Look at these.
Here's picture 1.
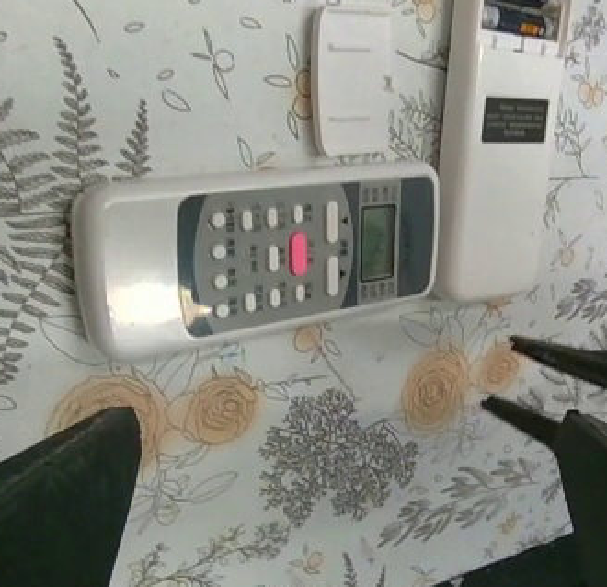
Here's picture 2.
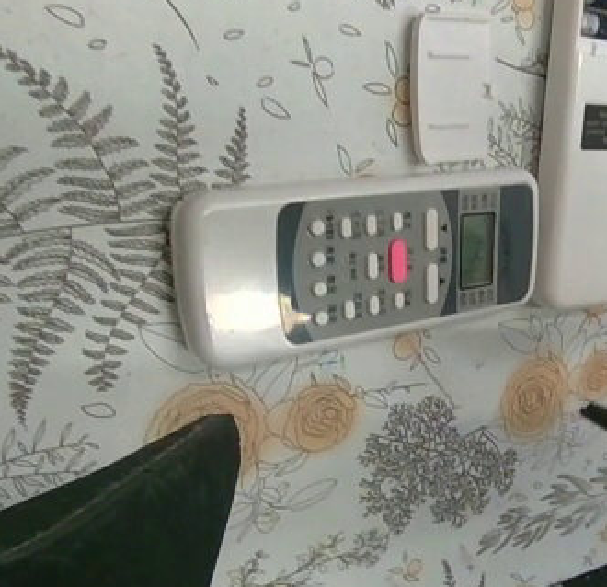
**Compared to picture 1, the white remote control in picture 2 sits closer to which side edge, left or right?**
right

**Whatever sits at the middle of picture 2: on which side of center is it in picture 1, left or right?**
left

